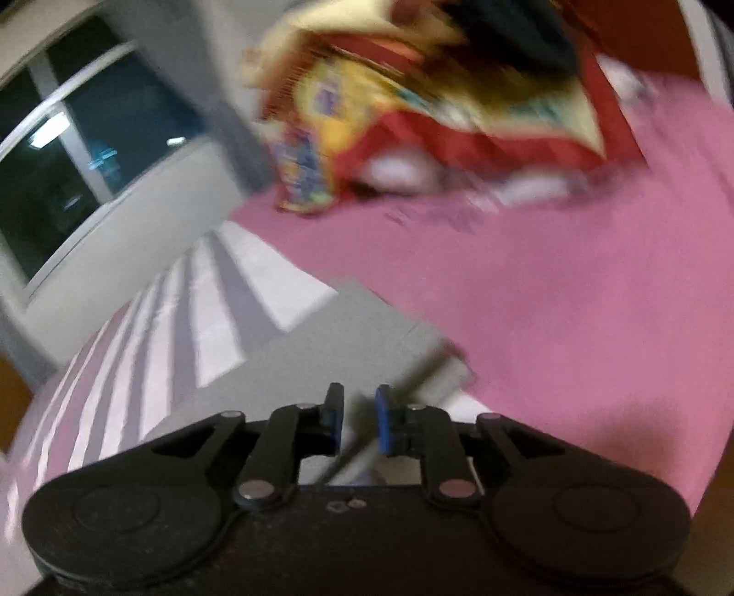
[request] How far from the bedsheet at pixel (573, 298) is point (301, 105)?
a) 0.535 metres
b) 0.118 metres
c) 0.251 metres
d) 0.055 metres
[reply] a
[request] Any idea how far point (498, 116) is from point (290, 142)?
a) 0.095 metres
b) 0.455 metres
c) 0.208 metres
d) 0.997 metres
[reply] b
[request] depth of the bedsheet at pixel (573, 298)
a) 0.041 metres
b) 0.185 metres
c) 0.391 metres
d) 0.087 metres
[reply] b
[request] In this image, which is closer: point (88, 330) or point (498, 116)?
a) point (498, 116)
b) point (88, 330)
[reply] a
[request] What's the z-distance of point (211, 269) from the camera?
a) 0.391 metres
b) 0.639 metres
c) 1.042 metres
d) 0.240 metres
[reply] b
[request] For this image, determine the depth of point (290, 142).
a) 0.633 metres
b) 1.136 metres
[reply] a
